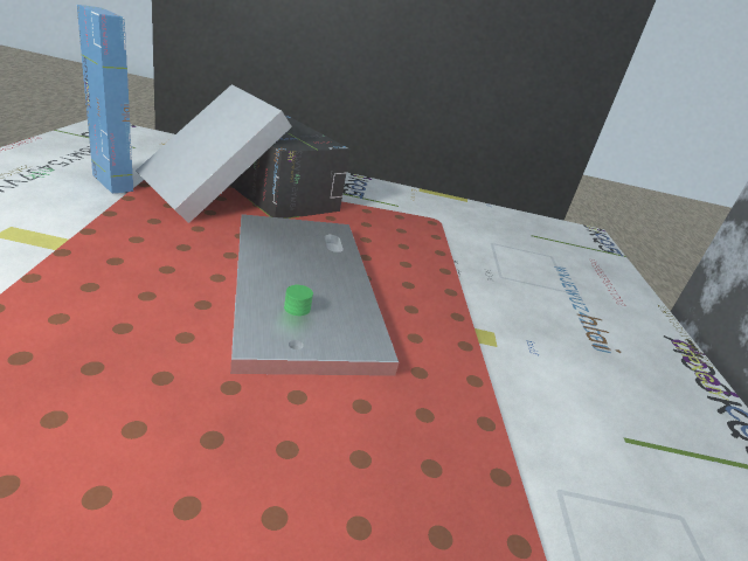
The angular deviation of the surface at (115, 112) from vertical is 0°.
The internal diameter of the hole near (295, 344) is 1.0 cm.
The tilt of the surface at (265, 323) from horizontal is 0°.
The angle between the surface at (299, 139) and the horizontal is 0°.
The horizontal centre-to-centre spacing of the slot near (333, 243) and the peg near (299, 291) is 11.6 cm.
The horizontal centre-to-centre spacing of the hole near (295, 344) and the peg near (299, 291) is 4.2 cm.
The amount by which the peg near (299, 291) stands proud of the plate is 1.4 cm.
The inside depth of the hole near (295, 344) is 0.5 cm.
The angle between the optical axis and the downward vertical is 61°.
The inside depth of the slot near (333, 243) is 0.9 cm.
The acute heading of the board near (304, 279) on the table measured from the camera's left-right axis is 78°.
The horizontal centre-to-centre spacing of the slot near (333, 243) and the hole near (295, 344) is 15.7 cm.
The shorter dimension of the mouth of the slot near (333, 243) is 1.5 cm.
